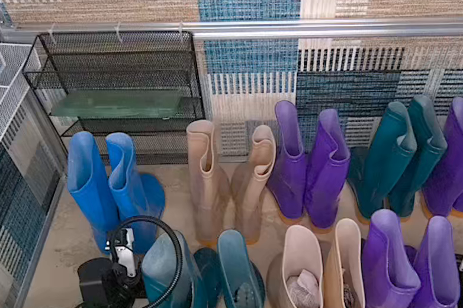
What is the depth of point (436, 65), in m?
1.069
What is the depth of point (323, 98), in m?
1.135
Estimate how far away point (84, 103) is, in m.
0.996
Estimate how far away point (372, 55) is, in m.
1.045
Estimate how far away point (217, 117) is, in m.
1.173
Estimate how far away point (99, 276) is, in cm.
72.6
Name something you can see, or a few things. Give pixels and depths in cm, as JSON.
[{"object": "black wire mesh shelf", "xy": [147, 87], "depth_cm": 109.6}, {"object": "green tray on shelf", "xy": [79, 103], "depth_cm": 99.7}]
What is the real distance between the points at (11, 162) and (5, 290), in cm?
28.6
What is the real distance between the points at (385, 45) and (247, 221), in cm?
51.0
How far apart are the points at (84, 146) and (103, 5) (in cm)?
29.4
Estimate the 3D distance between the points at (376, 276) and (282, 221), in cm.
37.8
